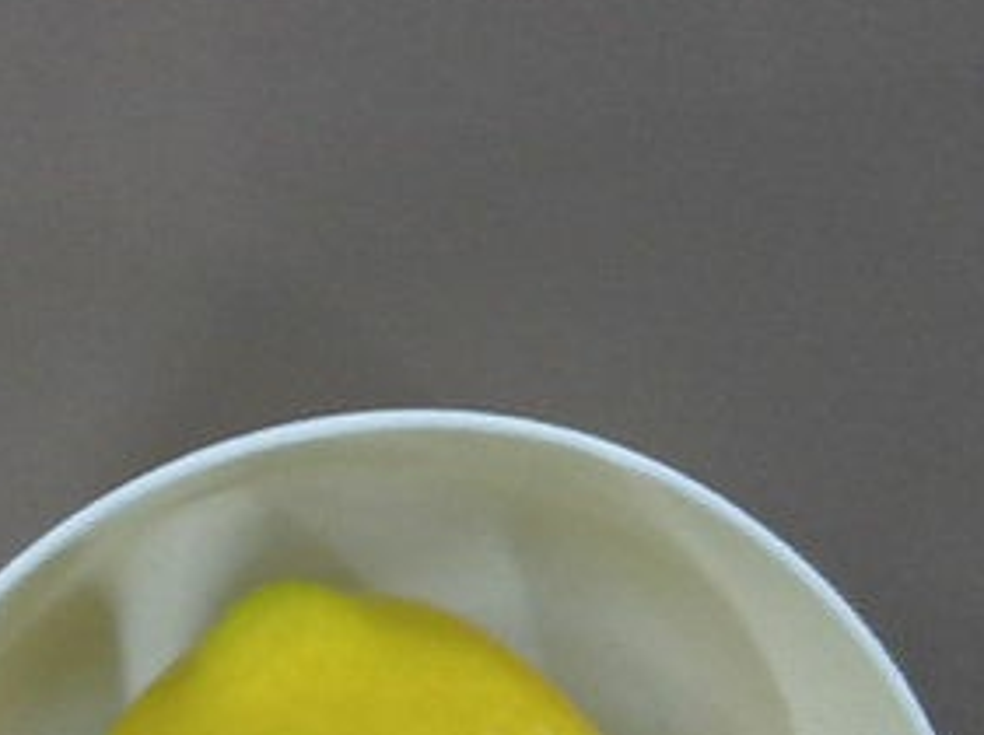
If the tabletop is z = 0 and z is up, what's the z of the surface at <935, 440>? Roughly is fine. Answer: About 0.00 meters
